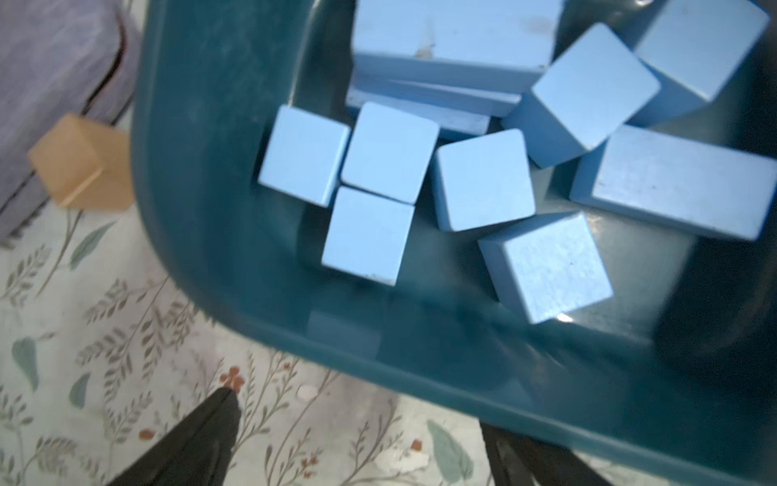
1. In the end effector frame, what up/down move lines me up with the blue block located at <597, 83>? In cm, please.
up: 9.1 centimeters
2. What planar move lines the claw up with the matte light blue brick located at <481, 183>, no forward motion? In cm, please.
right: 4.0 centimeters; up: 6.1 centimeters
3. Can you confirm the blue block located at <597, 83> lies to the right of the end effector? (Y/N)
Y
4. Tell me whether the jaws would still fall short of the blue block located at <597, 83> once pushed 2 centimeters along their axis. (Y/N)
Y
